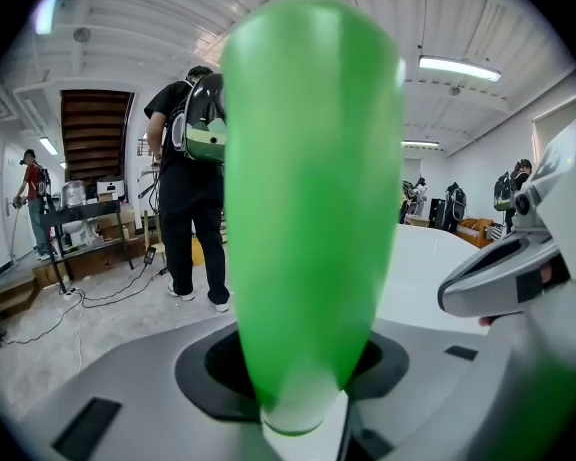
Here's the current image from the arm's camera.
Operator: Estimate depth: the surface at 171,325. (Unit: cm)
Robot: The camera is separated from the surface at 171,325 by 70.6 centimeters.
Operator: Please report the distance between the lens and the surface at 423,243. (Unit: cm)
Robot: Seen from the camera, the surface at 423,243 lies at a depth of 90.5 centimeters.
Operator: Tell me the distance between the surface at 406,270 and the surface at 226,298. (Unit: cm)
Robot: Measured point to point, the surface at 406,270 and the surface at 226,298 are 135.2 centimeters apart.
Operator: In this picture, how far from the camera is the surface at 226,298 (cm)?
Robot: From the lens, the surface at 226,298 is about 94.3 centimeters away.
